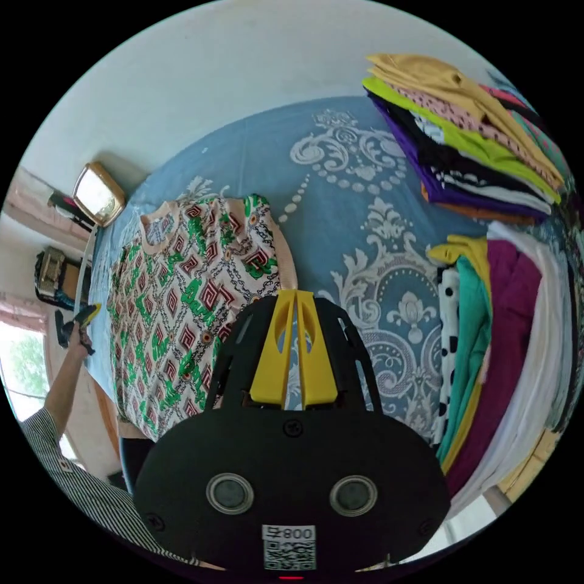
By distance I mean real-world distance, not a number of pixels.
A straight line from the point at (201, 367) to the point at (298, 210) would be 15.0 in long.
Of the point at (201, 367) and the point at (405, 205), the one in front from the camera's view is the point at (405, 205).
The point at (411, 347) is at a depth of 8.6 in.
The 3D distance between the point at (367, 286) and the point at (405, 205) comes to 7.2 in.
